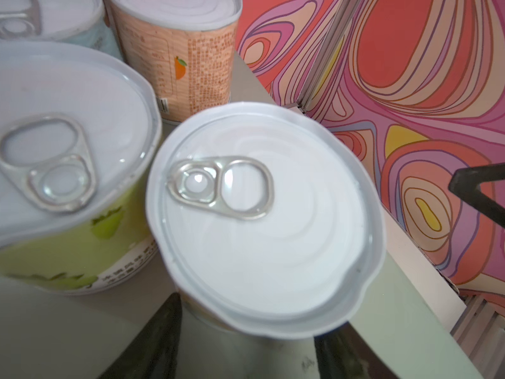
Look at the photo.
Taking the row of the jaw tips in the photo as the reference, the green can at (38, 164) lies above it.
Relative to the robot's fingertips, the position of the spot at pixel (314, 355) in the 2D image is lower.
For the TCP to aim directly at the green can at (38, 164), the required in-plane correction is 5.7 cm to the left and 6.6 cm up.
